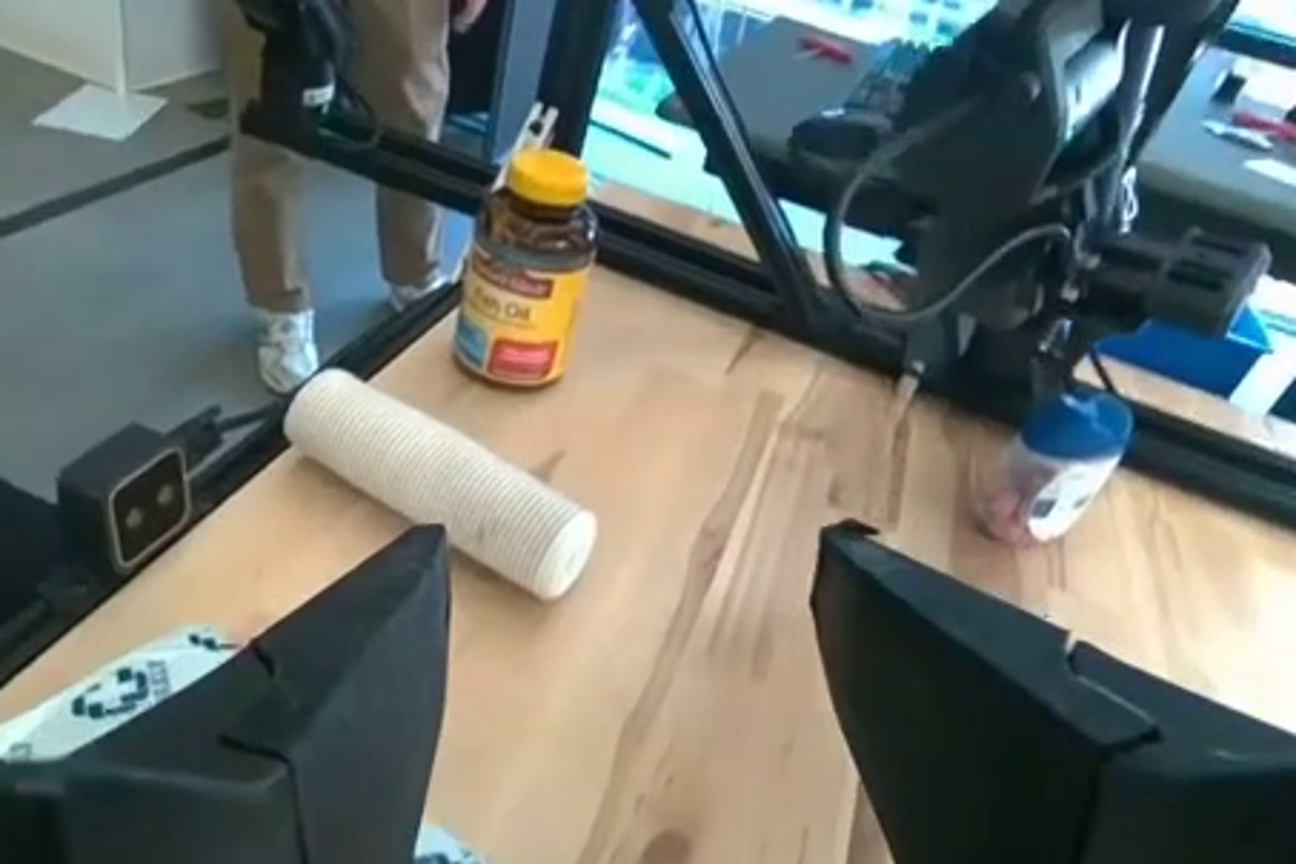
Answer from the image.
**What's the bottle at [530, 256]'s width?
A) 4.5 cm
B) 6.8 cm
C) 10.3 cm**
B

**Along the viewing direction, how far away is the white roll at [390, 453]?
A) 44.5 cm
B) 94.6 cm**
A

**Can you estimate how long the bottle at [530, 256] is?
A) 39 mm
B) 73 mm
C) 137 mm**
C

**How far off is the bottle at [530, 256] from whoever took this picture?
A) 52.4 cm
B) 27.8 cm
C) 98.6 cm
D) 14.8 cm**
A

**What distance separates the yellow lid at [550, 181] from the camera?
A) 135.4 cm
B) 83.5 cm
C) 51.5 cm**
C

